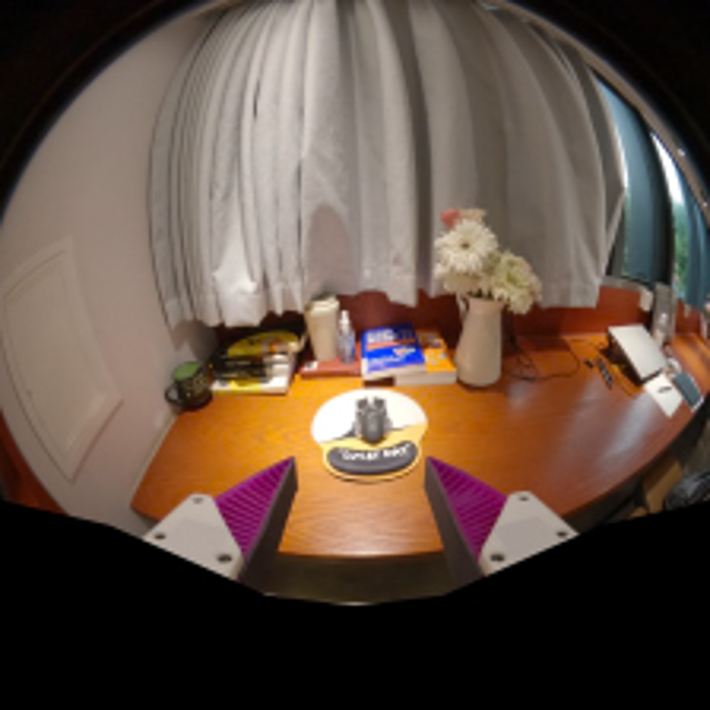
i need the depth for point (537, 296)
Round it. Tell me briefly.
The photo places point (537, 296) at a depth of 46 centimeters.

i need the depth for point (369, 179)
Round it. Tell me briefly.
The photo places point (369, 179) at a depth of 59 centimeters.

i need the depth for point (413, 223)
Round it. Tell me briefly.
The photo places point (413, 223) at a depth of 52 centimeters.

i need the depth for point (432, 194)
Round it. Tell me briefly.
The photo places point (432, 194) at a depth of 53 centimeters.

